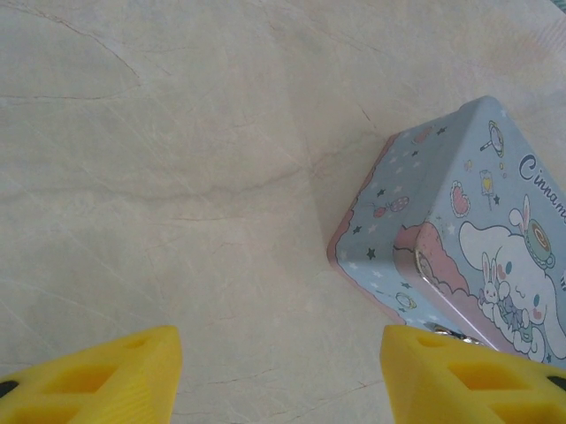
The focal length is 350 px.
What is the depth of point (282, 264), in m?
0.214
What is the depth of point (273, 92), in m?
0.224
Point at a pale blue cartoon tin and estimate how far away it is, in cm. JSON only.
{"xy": [451, 234], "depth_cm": 17.8}
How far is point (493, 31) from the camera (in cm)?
36.1
